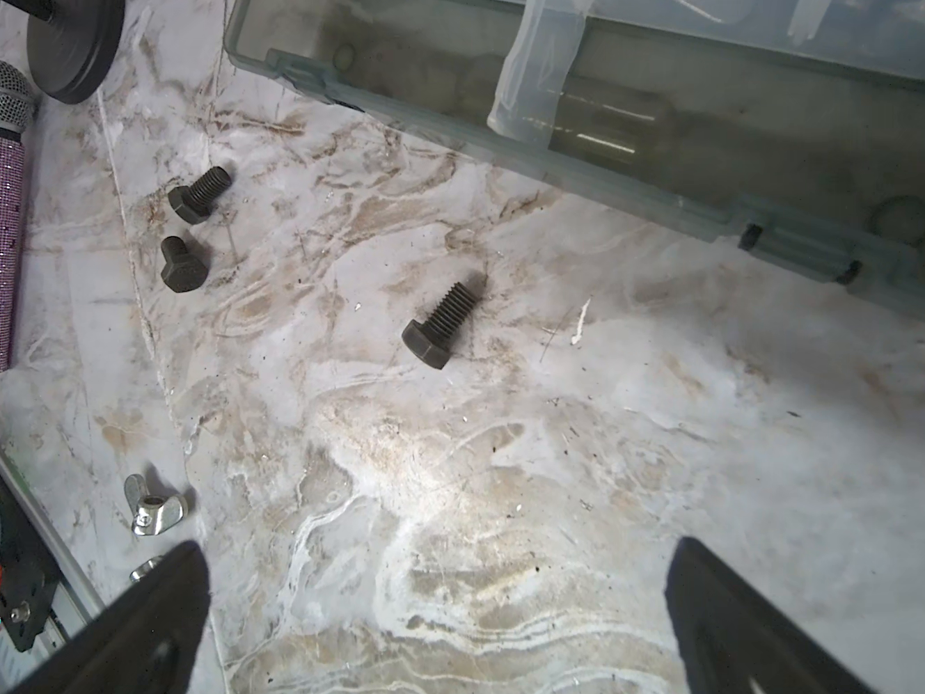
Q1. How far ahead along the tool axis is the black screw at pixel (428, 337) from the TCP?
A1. Approximately 10.7 cm

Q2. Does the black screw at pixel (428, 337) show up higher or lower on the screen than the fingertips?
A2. Higher

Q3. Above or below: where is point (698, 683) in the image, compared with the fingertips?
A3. Below

